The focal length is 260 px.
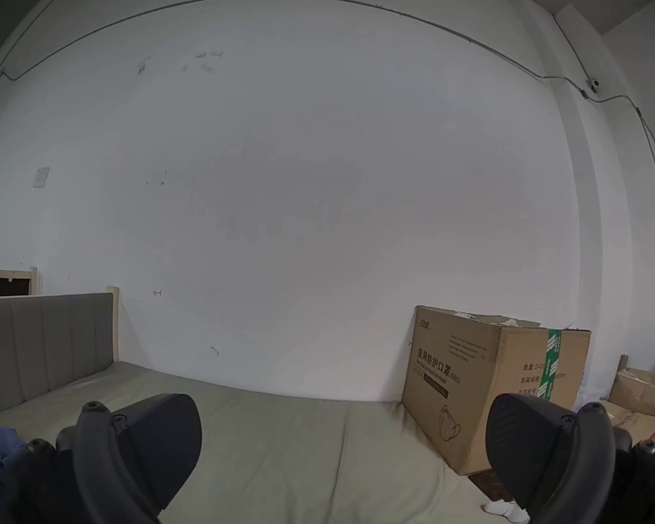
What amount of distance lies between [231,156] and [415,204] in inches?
37.15

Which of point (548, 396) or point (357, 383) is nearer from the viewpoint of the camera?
point (548, 396)

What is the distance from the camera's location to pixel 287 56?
4.014 feet

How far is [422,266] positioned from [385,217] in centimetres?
29.5

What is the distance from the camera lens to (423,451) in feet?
2.239

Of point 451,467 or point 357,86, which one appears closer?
point 451,467

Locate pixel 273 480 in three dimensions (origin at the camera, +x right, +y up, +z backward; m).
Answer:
(-0.151, -0.569, -0.501)

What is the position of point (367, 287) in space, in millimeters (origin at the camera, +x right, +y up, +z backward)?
(185, -117, -1163)

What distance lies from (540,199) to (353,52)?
151.3 centimetres

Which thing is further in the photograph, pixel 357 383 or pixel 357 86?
pixel 357 86

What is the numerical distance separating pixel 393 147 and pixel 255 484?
4.807ft

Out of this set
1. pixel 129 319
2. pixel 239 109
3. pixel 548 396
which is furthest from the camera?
pixel 239 109

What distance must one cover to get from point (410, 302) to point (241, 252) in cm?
82.3

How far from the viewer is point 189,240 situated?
1.115 meters

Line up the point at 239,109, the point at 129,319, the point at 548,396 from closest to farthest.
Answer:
1. the point at 548,396
2. the point at 129,319
3. the point at 239,109

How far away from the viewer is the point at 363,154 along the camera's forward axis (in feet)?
3.939

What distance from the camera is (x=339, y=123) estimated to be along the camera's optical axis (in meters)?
1.205

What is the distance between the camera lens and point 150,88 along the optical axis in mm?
1135

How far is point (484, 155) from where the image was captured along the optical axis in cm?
124.3

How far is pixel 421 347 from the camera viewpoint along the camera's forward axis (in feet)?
3.447

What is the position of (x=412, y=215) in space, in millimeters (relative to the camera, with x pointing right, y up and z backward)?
(413, 230, -1197)

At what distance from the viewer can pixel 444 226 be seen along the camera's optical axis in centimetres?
120.4

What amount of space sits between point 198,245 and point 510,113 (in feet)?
6.878
